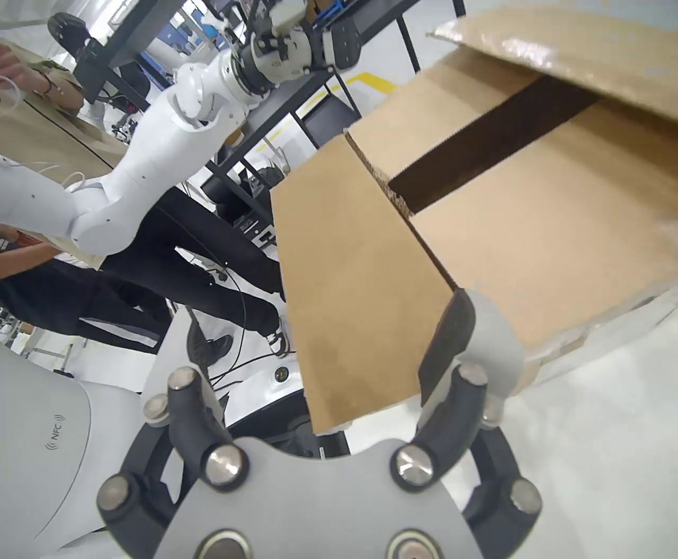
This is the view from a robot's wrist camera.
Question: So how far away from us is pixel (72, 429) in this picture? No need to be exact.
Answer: 27cm

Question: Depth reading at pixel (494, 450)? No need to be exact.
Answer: 7cm

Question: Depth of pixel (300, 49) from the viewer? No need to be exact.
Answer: 30cm

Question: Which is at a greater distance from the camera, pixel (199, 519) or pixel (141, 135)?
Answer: Pixel (141, 135)

